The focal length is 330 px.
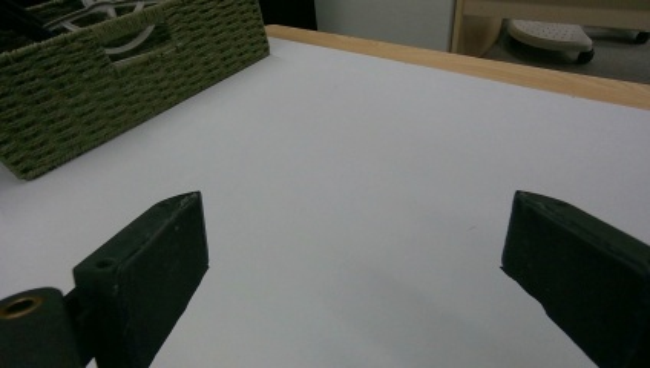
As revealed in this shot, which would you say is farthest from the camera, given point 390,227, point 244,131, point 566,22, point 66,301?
point 566,22

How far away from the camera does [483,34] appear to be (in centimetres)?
161.5

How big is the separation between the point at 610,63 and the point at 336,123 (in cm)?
175.7

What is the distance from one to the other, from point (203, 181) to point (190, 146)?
0.073 metres

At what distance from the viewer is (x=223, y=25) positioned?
470 millimetres

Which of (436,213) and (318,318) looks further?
(436,213)

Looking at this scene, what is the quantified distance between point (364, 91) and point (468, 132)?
14.4cm

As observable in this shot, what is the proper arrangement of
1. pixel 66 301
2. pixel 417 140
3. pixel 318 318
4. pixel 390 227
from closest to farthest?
pixel 66 301, pixel 318 318, pixel 390 227, pixel 417 140

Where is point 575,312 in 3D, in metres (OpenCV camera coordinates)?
(0.058, 0.030, 0.076)

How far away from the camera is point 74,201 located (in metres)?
0.337

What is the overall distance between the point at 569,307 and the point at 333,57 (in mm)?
485

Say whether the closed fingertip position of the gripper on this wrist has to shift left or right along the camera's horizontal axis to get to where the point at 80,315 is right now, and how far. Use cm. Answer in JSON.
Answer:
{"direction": "left", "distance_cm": 5.1}

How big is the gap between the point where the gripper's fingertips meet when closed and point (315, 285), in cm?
13.5

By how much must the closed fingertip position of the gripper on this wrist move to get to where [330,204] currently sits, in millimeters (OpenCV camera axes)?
(-4, 11, 172)

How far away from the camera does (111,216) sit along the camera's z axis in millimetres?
312

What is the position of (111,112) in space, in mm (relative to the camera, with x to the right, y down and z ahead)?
(-261, -87, 405)

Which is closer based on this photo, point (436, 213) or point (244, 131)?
point (436, 213)

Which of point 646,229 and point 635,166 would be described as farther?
point 635,166

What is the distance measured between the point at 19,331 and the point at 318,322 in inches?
7.04

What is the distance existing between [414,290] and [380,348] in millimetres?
44

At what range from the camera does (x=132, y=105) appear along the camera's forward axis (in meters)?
0.420

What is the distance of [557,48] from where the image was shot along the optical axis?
1.527 meters

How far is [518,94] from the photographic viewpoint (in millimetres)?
367

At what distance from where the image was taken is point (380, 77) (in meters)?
0.439

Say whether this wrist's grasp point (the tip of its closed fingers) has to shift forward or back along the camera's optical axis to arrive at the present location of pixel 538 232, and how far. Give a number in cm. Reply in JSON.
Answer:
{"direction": "back", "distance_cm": 2.8}

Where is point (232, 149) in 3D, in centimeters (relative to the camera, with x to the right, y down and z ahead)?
(-10.1, -3.8, 36.5)

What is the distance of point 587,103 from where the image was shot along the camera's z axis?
33.7 centimetres
